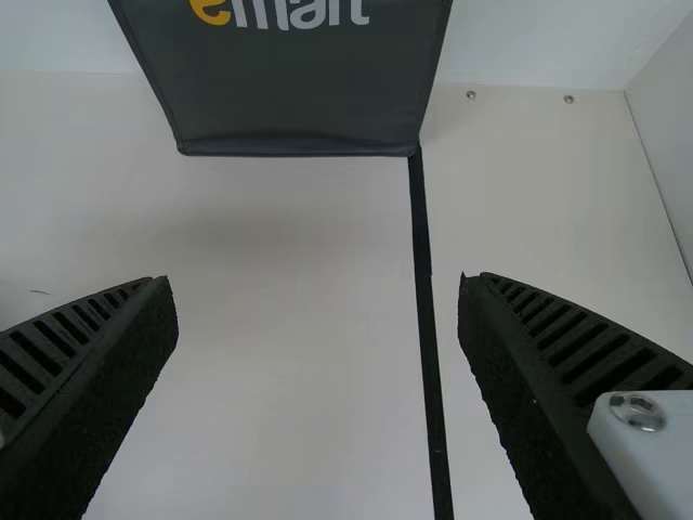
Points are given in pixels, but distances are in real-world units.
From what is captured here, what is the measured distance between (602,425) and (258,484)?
0.379 m

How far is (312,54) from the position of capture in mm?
393

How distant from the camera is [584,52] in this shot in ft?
1.810

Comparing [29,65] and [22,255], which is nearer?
[22,255]

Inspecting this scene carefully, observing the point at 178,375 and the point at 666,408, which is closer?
the point at 666,408

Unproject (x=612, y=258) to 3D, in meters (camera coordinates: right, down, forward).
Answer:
(0.311, -0.001, 0.494)

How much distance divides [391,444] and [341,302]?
0.147m

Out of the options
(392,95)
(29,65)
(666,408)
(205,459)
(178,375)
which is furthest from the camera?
(29,65)

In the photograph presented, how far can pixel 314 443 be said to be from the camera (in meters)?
0.394

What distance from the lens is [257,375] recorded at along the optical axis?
0.418 m

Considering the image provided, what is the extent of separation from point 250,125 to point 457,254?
27.7 cm

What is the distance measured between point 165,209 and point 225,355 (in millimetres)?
191

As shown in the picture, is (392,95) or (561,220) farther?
(561,220)

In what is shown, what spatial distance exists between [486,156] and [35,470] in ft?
1.832

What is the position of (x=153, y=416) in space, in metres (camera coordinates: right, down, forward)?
(-0.183, 0.148, 0.397)

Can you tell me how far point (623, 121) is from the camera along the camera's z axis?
1.922 feet

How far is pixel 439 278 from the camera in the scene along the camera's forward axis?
18.54 inches

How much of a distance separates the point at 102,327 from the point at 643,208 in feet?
2.013

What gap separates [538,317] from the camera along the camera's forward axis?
9.1 cm

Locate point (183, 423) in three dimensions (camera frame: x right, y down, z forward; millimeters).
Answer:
(-153, 153, 396)

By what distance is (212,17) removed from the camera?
0.354m

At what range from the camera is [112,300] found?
0.099 meters

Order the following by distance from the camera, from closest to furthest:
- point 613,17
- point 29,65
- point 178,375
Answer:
point 178,375
point 613,17
point 29,65
